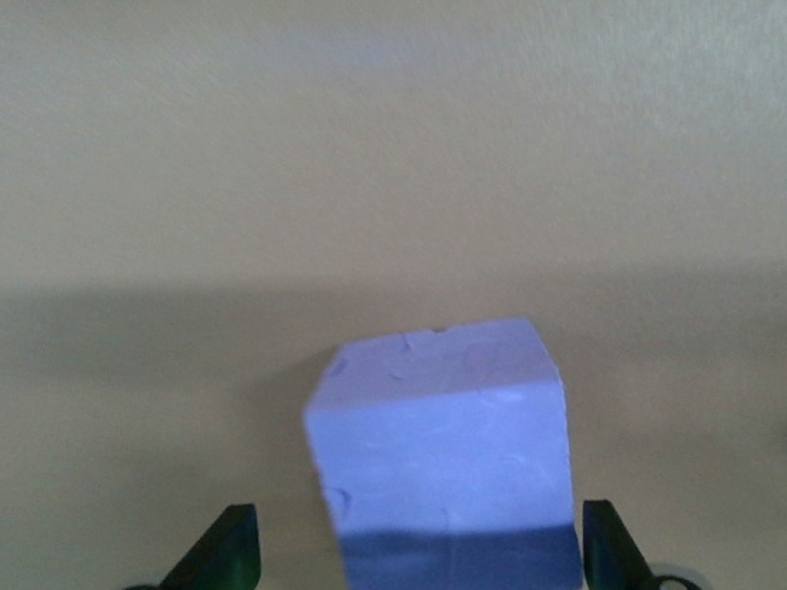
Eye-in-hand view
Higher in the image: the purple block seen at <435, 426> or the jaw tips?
the purple block seen at <435, 426>
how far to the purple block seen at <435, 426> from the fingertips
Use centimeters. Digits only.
4.5
